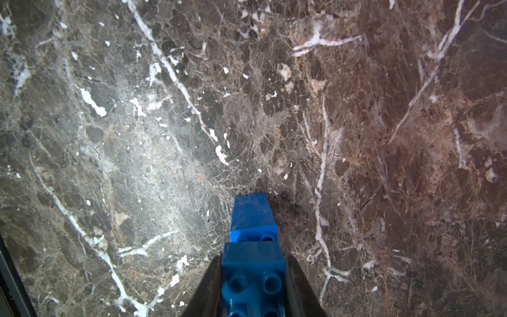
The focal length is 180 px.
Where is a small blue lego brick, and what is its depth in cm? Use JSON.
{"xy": [252, 221], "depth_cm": 12.7}
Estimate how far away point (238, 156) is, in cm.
18.8
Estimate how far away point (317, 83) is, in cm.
18.2
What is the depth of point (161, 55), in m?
0.173
